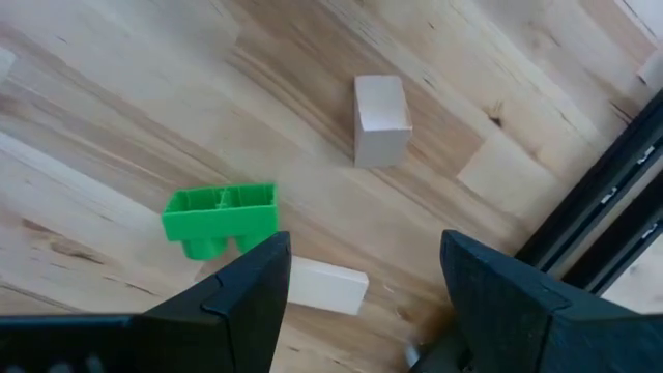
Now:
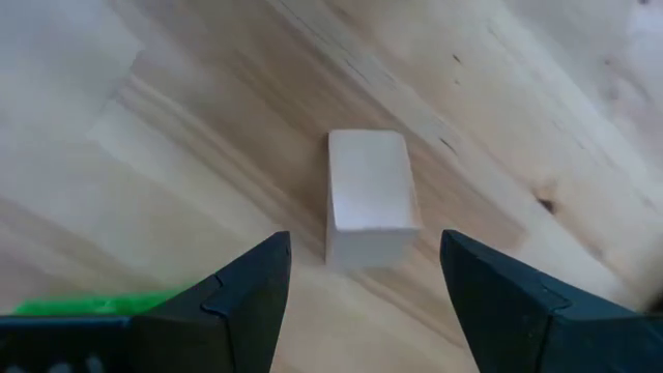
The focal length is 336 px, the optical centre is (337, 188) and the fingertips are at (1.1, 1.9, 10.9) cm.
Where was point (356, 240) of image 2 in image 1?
[374, 141]
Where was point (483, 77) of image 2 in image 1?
[449, 36]
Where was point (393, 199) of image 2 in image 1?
[395, 113]
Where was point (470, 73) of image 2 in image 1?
[441, 34]
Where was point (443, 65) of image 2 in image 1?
[423, 30]
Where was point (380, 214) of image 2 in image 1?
[387, 120]
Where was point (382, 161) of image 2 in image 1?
[389, 93]
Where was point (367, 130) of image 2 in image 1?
[378, 75]
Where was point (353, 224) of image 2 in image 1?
[372, 127]
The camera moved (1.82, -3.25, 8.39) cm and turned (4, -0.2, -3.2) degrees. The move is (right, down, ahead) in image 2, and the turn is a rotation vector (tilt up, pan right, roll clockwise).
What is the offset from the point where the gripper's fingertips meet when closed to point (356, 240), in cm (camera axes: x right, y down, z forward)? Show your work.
In image 1: (374, 141)
Lens distortion: small
Without the rotation = (374, 141) rotated by (-4, 0.2, 3.2) degrees = (377, 167)
Disparity in y = 167 - 240 = -73 px
Pixels from centre = 167 - 188 = -21 px
Depth = (focal length × move down - pixels from centre × move ahead) / disparity = (336 × (-3.25) - (-21) × 8.39) / (-73) = (-1092 - (-176.19)) / (-73) = -915.81 / (-73) = 12.5 cm
Right of the camera = (x - centre x) × depth / focal length = (356 - 337) × 12.5 / 336 = 0.7 cm
Down from the camera = (y - centre y) × depth / focal length = (240 - 188) × 12.5 / 336 = 1.9 cm
From the fingertips = (right, down, depth) - fingertips = (0.7, 1.9, 12.5) - (1.1, 1.9, 10.9) = (-0.4, 0.0, 1.6) cm
Would the fingertips close on that exact spot? maybe
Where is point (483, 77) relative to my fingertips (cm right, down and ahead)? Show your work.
In image 1: (449, 36)
Lens distortion: small
Without the rotation = (449, 36) rotated by (-4, 0.2, 3.2) degrees = (455, 70)
Disparity in x = 455 - 483 = -28 px
Pixels from centre = 455 - 337 = 118 px
Depth = (focal length × move right - pixels from centre × move ahead) / disparity = (336 × 1.82 - 118 × 8.39) / (-28) = (611.52 - 990.02) / (-28) = -378.5 / (-28) = 13.5 cm
Right of the camera = (x - centre x) × depth / focal length = (483 - 337) × 13.5 / 336 = 5.9 cm
Down from the camera = (y - centre y) × depth / focal length = (77 - 188) × 13.5 / 336 = -4.5 cm
From the fingertips = (right, down, depth) - fingertips = (5.9, -4.5, 13.5) - (1.1, 1.9, 10.9) = (4.8, -6.4, 2.6) cm
Would the fingertips close on that exact spot? no
